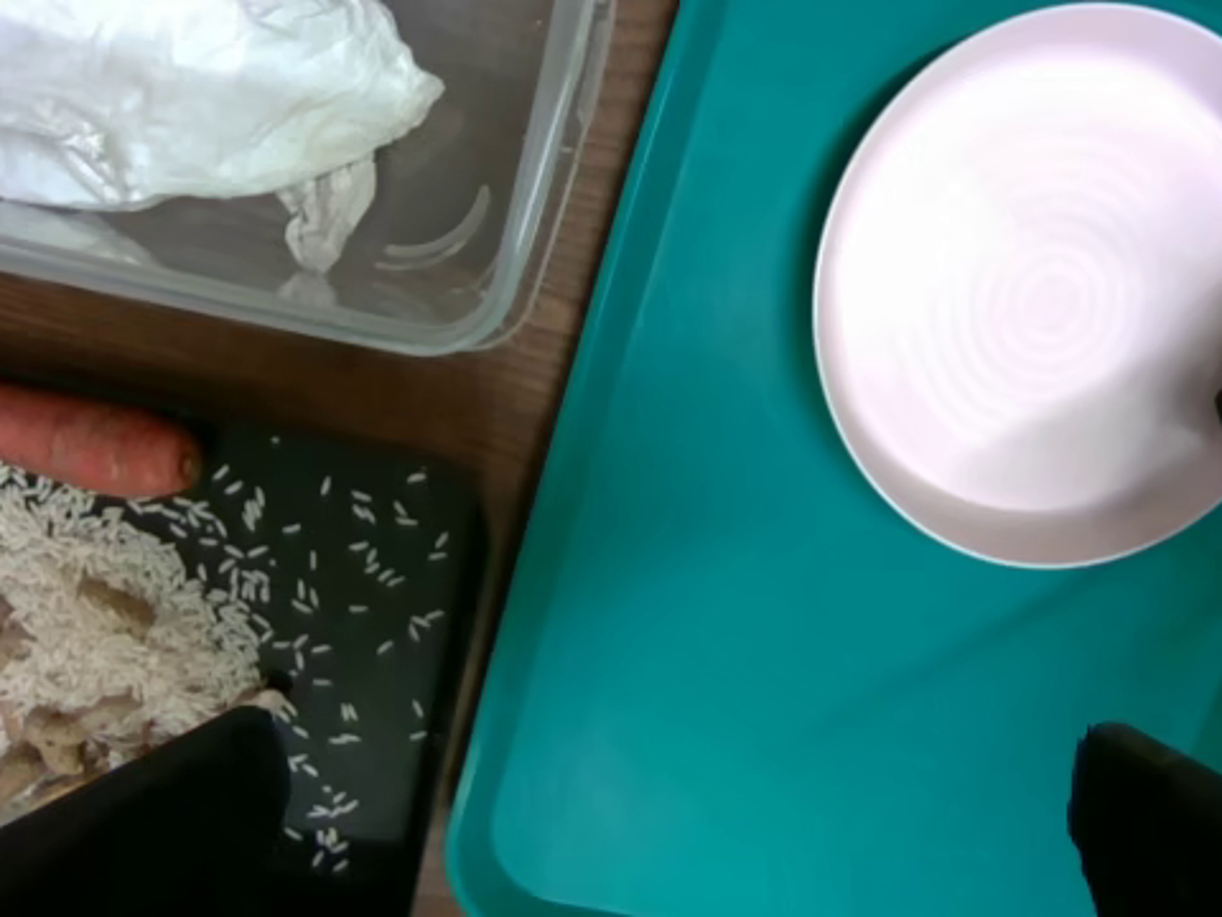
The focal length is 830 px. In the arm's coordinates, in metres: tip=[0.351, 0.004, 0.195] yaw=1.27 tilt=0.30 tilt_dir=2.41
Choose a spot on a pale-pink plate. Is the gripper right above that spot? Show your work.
Pale-pink plate: at (1078, 245)
Going straight down, the gripper lands at: (606, 455)
Gap right in the picture ≈ 0.166 m
Gap up in the picture ≈ 0.075 m
Picture right, in the arm's axes = (cos(yaw), sin(yaw)) = (cos(1.27), sin(1.27)) = (0.296, 0.955)
Picture up, in the arm's axes = (-sin(yaw), cos(yaw)) = (-0.955, 0.296)
Move = gap right * picture right + gap up * picture up = 0.166 * (0.296, 0.955) + 0.075 * (-0.955, 0.296) = (-0.022, 0.181) m
Target = tip + move = (0.351, 0.004) + (-0.022, 0.181) = (0.329, 0.185) m
Distance to move = sqrt((-0.022)^2 + 0.181^2) = 0.182 m
Lined up (within 0.02 m)? 0.182 >= 0.02, so no
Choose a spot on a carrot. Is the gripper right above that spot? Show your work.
Carrot: at (100, 447)
Going straight down, the gripper lands at: (606, 455)
Gap right in the picture ≈ -0.151 m
Gap up in the picture ≈ 0.009 m
Picture right, in the arm's axes = (cos(yaw), sin(yaw)) = (cos(1.27), sin(1.27)) = (0.296, 0.955)
Picture up, in the arm's axes = (-sin(yaw), cos(yaw)) = (-0.955, 0.296)
Move = gap right * picture right + gap up * picture up = -0.151 * (0.296, 0.955) + 0.009 * (-0.955, 0.296) = (-0.053, -0.142) m
Target = tip + move = (0.351, 0.004) + (-0.053, -0.142) = (0.298, -0.138) m
Distance to move = sqrt((-0.053)^2 + (-0.142)^2) = 0.152 m
Lined up (within 0.02 m)? 0.152 >= 0.02, so no
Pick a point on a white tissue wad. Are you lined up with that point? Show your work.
White tissue wad: at (133, 103)
Going straight down, the gripper lands at: (606, 455)
Gap right in the picture ≈ -0.127 m
Gap up in the picture ≈ 0.103 m
Picture right, in the arm's axes = (cos(yaw), sin(yaw)) = (cos(1.27), sin(1.27)) = (0.296, 0.955)
Picture up, in the arm's axes = (-sin(yaw), cos(yaw)) = (-0.955, 0.296)
Move = gap right * picture right + gap up * picture up = -0.127 * (0.296, 0.955) + 0.103 * (-0.955, 0.296) = (-0.136, -0.091) m
Target = tip + move = (0.351, 0.004) + (-0.136, -0.091) = (0.215, -0.087) m
Distance to move = sqrt((-0.136)^2 + (-0.091)^2) = 0.164 m
Lined up (within 0.02 m)? 0.164 >= 0.02, so no
